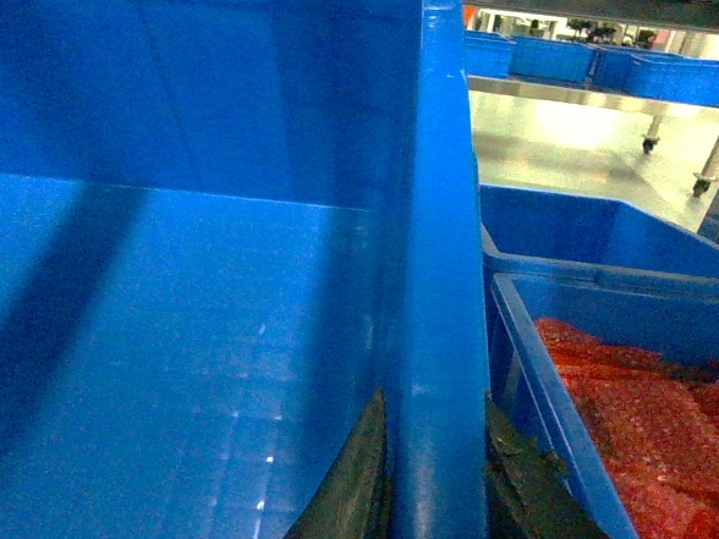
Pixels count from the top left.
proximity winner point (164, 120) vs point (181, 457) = point (181, 457)
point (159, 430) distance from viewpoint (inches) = 9.4
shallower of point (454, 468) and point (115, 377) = point (454, 468)
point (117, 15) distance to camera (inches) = 10.3
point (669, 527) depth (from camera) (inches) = 11.8
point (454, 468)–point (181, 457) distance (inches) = 7.5
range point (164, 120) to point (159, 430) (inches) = 6.7
